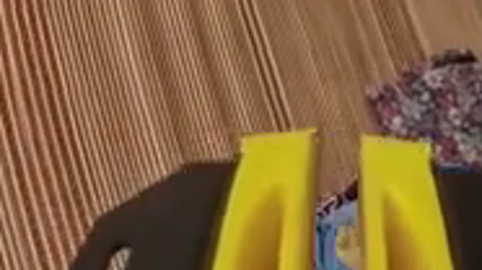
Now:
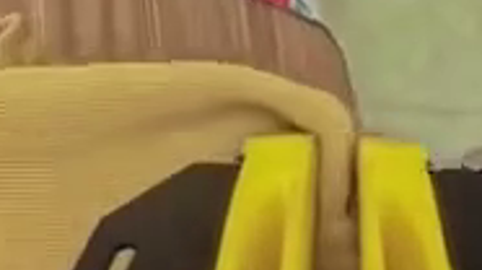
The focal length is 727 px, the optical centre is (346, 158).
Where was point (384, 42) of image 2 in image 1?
out of view
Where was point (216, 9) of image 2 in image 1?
out of view
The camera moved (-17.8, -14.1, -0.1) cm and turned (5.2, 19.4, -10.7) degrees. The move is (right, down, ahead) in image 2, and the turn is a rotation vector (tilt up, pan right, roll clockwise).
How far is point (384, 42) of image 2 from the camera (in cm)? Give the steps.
Same point in image 1: out of view, so can't triangulate
Estimated depth ≈ 217.5 cm
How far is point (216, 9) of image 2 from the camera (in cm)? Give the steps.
Same point in image 1: out of view, so can't triangulate
Estimated depth ≈ 100.4 cm
